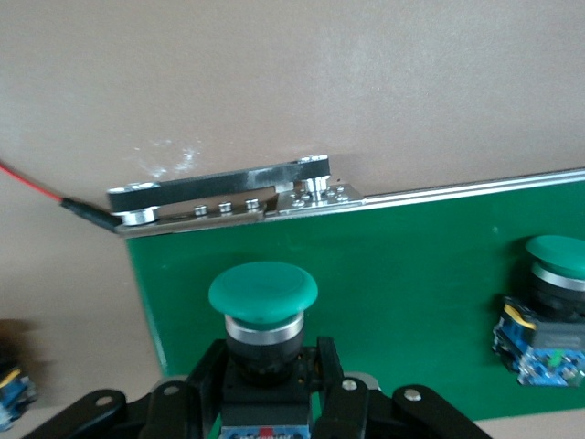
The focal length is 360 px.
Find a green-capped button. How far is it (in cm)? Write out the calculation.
Location: (260, 293)
Opposite edges: (209, 293), (316, 293)
Apparent span = 316 - 209 = 107 px
True span ≈ 4.1 cm
Distance = focal length * true span / apparent span = 360 * 4.1 / 107 = 13.8 cm
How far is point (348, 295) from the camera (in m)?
0.197
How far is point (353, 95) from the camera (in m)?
0.237
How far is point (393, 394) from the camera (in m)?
0.109
